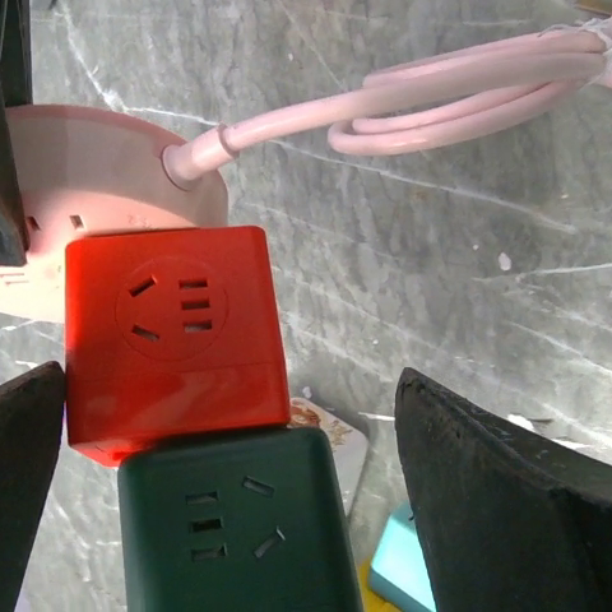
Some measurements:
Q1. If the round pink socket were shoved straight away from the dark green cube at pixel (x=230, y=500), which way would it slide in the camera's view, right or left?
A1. Left.

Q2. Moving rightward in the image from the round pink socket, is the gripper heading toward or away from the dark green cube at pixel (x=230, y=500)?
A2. Toward.

